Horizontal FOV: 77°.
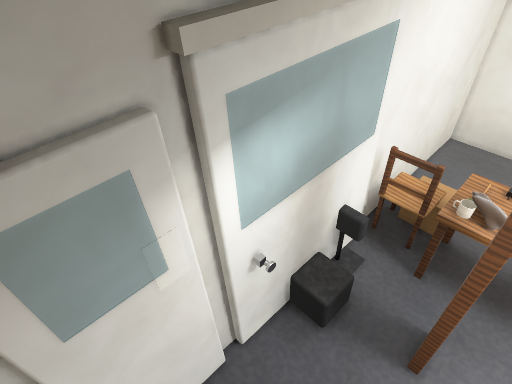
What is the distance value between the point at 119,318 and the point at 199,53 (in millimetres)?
1091

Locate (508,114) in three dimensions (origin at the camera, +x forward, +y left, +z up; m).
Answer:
(3.726, -2.940, 0.902)

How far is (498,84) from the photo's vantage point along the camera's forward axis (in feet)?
11.995

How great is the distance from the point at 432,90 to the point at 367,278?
1.825 m

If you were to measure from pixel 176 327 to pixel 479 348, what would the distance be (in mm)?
2179

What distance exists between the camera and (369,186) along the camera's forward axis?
9.781ft

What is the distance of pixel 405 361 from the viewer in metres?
2.279

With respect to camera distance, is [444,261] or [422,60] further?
[444,261]

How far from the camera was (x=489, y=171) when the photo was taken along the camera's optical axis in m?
3.784

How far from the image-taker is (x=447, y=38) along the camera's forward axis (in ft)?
8.613

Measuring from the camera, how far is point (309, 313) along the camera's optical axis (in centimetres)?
249.0

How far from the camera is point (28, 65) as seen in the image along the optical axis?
2.615ft

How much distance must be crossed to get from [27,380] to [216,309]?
1.018 meters

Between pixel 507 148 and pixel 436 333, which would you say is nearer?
pixel 436 333

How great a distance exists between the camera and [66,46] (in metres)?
0.834

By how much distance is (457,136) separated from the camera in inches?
167.90

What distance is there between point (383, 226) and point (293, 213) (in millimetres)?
1640

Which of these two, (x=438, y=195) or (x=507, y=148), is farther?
(x=507, y=148)

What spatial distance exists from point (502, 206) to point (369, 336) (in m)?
1.360

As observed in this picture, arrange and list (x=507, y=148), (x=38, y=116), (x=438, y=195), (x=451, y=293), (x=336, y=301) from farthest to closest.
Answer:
1. (x=507, y=148)
2. (x=438, y=195)
3. (x=451, y=293)
4. (x=336, y=301)
5. (x=38, y=116)

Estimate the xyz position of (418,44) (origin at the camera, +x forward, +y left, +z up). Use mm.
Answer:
(2297, -1166, 1059)

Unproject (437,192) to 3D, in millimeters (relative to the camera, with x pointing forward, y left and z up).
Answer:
(2867, -1626, -4)

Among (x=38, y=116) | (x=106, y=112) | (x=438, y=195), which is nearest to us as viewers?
(x=38, y=116)
